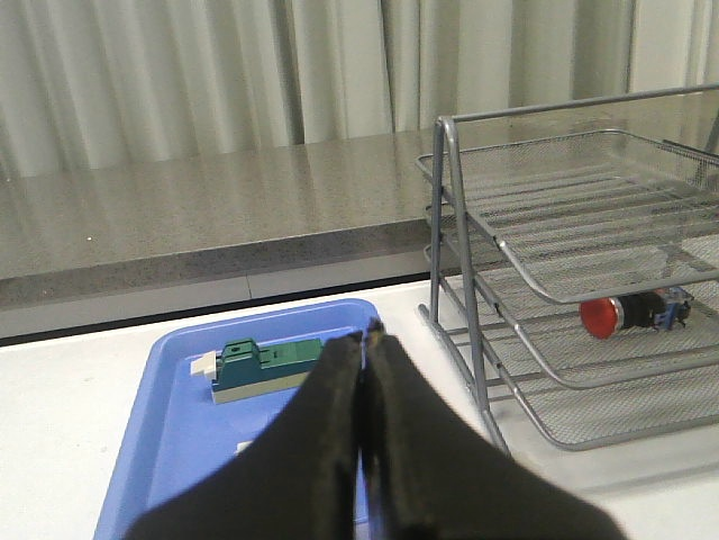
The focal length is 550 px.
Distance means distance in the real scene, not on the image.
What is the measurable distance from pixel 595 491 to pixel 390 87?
40.05 inches

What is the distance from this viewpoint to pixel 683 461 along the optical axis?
43.5 centimetres

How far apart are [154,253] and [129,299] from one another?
72 mm

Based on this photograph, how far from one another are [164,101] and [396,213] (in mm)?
688

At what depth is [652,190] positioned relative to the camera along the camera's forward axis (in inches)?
23.06

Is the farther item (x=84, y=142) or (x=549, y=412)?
(x=84, y=142)

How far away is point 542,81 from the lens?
132.6 centimetres

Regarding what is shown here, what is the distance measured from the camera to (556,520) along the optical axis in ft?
0.190

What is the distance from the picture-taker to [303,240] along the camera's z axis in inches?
29.00

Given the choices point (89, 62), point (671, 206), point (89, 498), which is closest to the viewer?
point (89, 498)

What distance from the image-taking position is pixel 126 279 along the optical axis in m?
0.720

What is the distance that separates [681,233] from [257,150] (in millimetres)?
981

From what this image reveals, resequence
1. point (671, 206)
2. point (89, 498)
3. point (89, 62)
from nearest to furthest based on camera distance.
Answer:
point (89, 498), point (671, 206), point (89, 62)

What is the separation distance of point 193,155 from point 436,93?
0.582m

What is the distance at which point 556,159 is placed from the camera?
698mm

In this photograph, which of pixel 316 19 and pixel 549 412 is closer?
pixel 549 412

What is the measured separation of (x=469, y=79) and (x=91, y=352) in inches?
39.45

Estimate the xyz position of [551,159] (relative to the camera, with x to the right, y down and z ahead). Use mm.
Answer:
(240, -108, 697)

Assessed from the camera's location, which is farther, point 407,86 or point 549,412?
point 407,86

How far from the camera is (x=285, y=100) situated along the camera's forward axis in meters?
1.239

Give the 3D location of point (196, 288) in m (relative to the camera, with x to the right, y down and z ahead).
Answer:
(-0.221, 0.059, 0.744)

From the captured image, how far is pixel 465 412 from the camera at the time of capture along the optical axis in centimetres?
52.3

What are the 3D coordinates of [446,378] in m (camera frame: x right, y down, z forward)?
(0.089, 0.138, 0.572)
